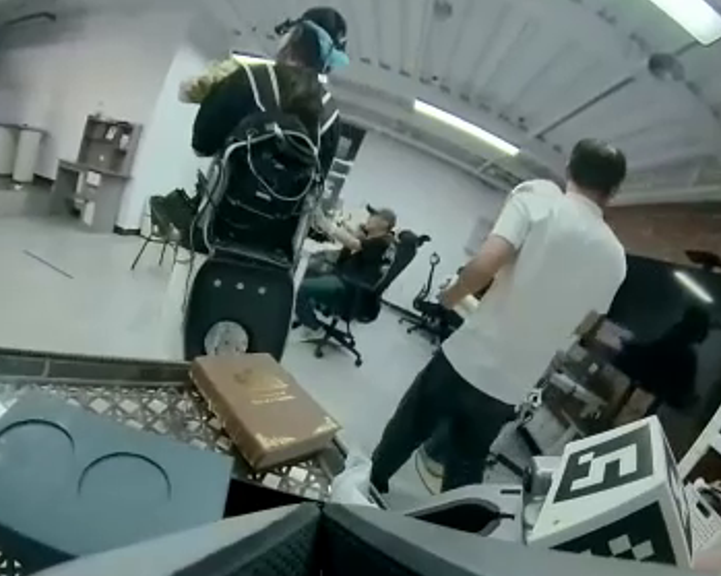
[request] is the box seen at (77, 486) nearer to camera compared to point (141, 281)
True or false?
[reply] True
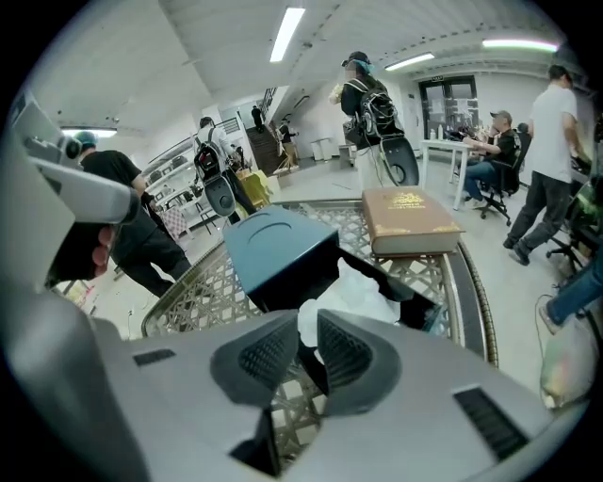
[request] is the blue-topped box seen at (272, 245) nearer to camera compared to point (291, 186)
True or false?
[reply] True
